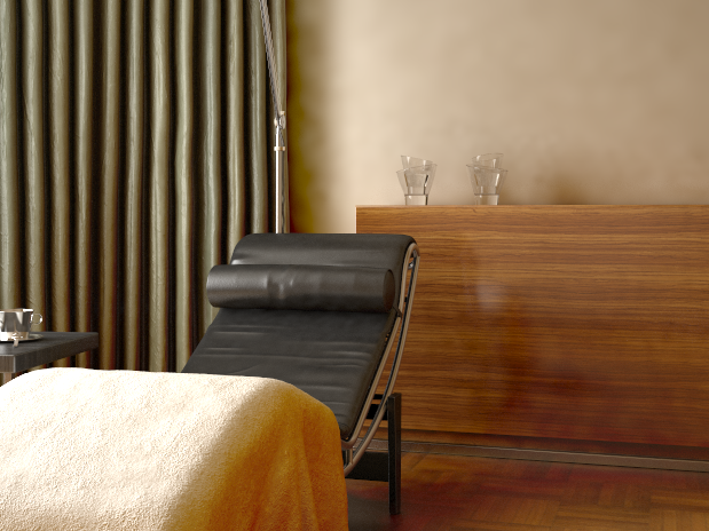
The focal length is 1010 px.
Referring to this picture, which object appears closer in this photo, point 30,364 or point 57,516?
point 57,516

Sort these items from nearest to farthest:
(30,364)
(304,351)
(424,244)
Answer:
(30,364), (304,351), (424,244)

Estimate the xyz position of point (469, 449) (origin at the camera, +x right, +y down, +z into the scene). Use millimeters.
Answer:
(410, 656, 3629)

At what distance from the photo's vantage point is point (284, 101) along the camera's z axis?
4.01 m

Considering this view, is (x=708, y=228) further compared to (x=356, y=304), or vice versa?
(x=708, y=228)

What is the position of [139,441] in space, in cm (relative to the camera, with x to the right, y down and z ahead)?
(-39, 32, 186)

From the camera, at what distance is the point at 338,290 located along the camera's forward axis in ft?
9.62

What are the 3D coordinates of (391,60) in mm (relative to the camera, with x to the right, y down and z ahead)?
(149, -839, 4100)

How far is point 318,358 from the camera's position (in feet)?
9.35

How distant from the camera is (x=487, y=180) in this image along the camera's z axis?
3.66m

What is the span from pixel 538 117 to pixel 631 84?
14.6 inches

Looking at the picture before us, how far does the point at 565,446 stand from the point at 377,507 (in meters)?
0.88

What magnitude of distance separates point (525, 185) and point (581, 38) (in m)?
0.61

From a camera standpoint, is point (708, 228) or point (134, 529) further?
point (708, 228)

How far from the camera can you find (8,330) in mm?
2666

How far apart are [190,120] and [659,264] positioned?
1796mm

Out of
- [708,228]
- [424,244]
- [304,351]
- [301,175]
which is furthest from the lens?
[301,175]

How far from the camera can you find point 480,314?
11.8 ft

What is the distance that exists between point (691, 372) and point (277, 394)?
1.85 metres

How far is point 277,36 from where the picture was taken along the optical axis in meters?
4.00

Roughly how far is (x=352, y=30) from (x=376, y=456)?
76.7 inches

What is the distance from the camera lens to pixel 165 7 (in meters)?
3.79

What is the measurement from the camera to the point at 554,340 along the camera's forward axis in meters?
3.51
